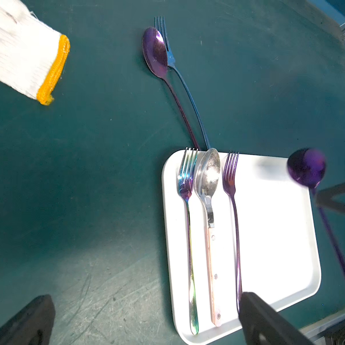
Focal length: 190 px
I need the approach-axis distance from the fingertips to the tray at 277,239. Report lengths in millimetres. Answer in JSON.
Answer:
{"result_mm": 176}
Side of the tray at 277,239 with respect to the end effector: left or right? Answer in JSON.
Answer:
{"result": "right"}
